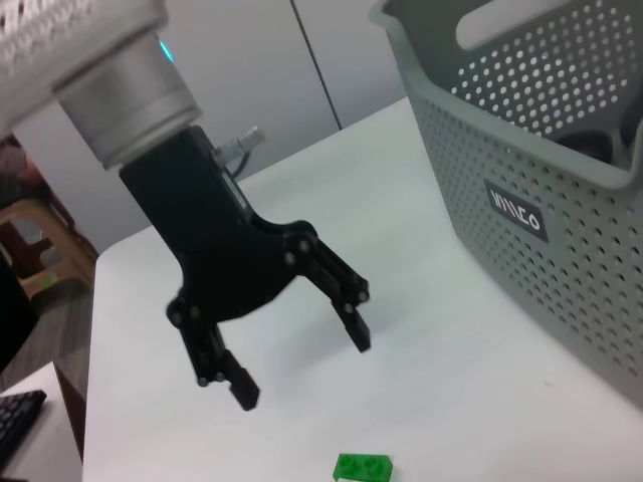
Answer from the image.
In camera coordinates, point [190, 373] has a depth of 497 mm.
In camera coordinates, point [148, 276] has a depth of 664 mm.
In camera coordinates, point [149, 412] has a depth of 478 mm.
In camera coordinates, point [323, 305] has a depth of 501 mm.
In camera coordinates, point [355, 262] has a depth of 534 mm.
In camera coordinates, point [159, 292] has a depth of 625 mm.
